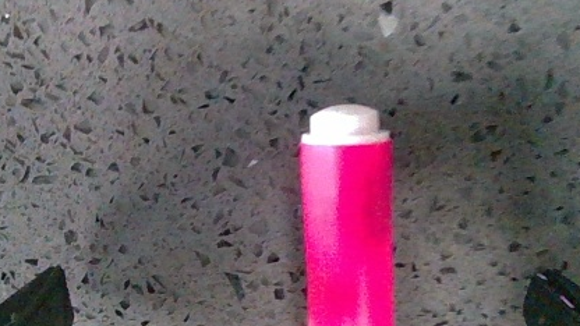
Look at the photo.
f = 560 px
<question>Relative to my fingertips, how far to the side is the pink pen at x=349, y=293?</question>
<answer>Roughly 10 mm to the right for the pink pen at x=349, y=293.</answer>
